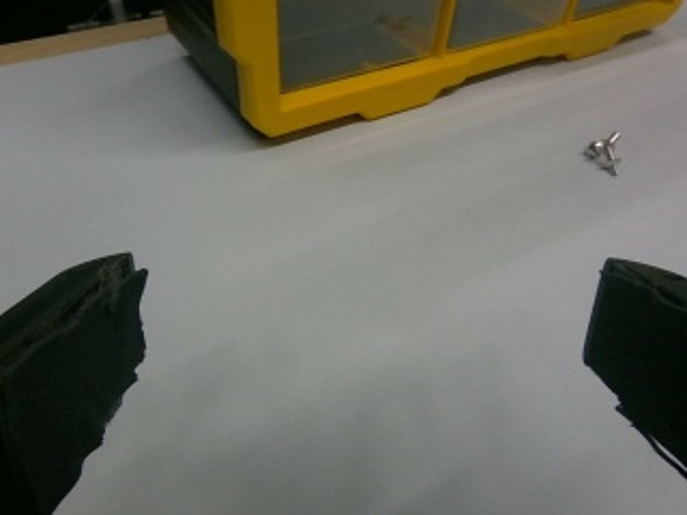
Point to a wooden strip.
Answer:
(3, 50)

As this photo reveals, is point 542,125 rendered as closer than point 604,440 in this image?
No

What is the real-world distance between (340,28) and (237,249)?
140 mm

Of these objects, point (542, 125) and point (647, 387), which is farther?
point (542, 125)

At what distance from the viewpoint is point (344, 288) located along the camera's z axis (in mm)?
201

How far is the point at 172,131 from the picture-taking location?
0.895 feet

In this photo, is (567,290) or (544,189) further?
(544,189)

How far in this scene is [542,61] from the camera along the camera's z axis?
372mm

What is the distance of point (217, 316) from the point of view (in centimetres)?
18.6

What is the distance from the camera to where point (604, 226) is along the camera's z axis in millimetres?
241

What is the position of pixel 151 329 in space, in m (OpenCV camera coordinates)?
(-0.076, 0.028, 0.179)

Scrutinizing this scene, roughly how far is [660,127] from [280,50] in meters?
0.251

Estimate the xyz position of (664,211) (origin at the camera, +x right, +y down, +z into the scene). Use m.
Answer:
(0.168, -0.024, 0.252)

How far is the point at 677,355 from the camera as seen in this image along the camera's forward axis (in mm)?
75

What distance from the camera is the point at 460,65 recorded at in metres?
0.309

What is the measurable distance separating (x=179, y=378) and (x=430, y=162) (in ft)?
0.588

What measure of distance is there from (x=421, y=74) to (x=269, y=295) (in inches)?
7.17

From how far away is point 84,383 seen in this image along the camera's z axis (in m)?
0.070
